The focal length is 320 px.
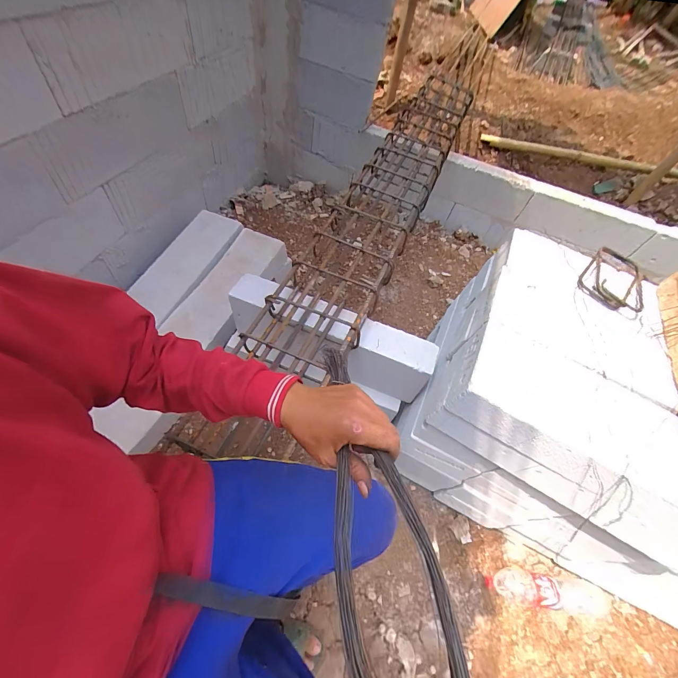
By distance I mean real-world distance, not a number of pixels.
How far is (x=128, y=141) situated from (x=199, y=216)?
439mm

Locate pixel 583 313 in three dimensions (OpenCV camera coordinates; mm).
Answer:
(550, -58, 715)

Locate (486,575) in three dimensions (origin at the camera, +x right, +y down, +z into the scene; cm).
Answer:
(45.1, 72.3, 97.2)

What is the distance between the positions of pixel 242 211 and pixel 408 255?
936 millimetres

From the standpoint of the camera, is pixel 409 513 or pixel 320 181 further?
pixel 320 181

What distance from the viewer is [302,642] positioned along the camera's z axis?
2.499ft

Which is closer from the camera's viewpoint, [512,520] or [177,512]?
[177,512]

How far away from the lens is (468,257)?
5.435 ft

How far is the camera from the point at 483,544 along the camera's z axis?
1018 mm

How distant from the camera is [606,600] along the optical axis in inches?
36.04

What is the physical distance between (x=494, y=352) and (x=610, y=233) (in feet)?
4.285

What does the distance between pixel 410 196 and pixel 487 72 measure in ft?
3.433

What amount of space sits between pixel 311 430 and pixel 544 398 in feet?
1.586

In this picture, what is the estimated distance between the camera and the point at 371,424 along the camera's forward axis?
31.5 cm

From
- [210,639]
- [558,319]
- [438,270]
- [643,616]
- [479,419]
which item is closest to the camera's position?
[210,639]

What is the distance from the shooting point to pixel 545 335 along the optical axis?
676 mm

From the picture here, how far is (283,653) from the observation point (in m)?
0.633

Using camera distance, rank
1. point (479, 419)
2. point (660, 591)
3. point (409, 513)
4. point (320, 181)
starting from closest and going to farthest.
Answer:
point (409, 513) → point (479, 419) → point (660, 591) → point (320, 181)

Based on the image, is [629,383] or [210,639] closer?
[210,639]

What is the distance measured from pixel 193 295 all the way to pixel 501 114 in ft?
5.701

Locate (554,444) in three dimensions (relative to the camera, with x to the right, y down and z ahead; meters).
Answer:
(0.377, 0.185, 0.558)

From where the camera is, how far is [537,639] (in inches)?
35.24

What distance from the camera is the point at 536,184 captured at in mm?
1381
